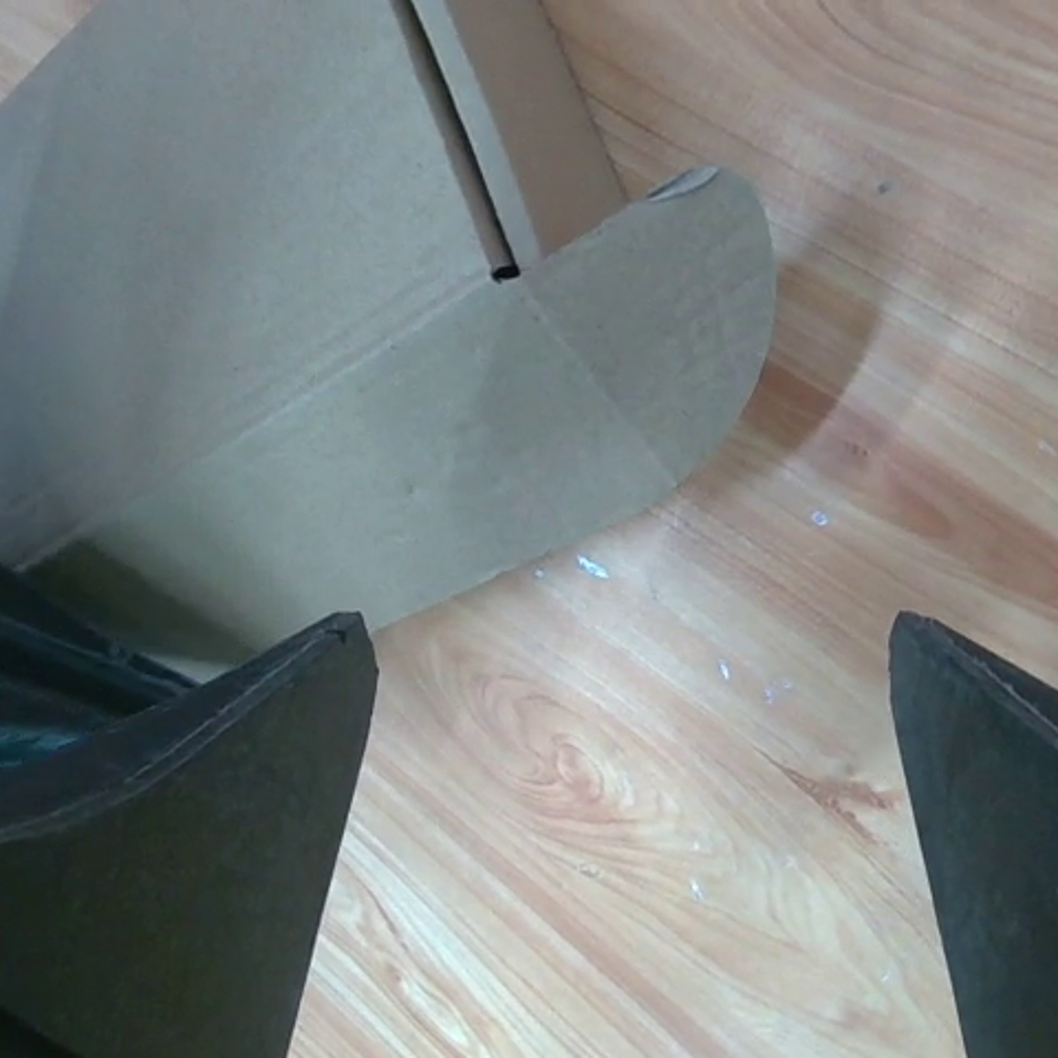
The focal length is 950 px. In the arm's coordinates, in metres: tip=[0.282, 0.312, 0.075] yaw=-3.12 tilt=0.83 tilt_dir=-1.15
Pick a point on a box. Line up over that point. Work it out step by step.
Box: pixel (298, 347)
Going straight down, the gripper lands at: (716, 571)
Gap right in the picture ≈ -0.056 m
Gap up in the picture ≈ 0.047 m
Picture right, in the arm's axes = (cos(yaw), sin(yaw)) = (cos(-3.12), sin(-3.12)) = (-1.000, -0.022)
Picture up, in the arm's axes = (-sin(yaw), cos(yaw)) = (0.022, -1.000)
Move = gap right × picture right + gap up × picture up = -0.056 × (-1.000, -0.022) + 0.047 × (0.022, -1.000) = (0.057, -0.046) m
New position = tip + move = (0.282, 0.312) + (0.057, -0.046) = (0.339, 0.266) m
Length of the move = √(0.057² + (-0.046)²) = 0.073 m
Lined up already (within 0.02 m)? 0.073 ≥ 0.02, so no
